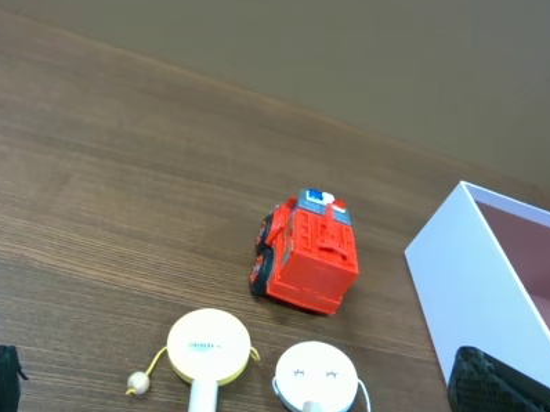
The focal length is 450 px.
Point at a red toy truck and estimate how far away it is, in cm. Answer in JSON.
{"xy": [306, 271], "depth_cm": 28.8}
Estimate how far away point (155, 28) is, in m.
0.57
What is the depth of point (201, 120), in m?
0.51
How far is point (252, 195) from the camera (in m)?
0.43
